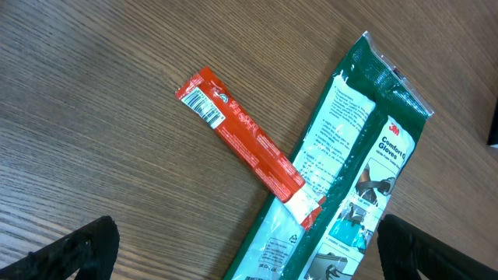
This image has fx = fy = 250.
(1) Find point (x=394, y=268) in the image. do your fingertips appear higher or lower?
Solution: Higher.
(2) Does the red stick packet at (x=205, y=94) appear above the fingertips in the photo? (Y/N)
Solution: Y.
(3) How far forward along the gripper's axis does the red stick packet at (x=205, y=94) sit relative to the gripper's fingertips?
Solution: 11.8 cm.
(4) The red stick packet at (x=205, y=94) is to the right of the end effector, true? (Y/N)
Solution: N.
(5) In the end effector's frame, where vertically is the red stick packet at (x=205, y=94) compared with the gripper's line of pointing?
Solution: Up by 1.9 cm.
